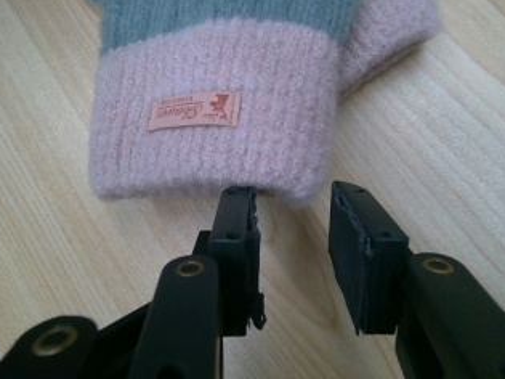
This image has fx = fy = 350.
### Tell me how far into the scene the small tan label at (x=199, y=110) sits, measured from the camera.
106 millimetres

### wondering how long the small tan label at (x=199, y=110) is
28 millimetres

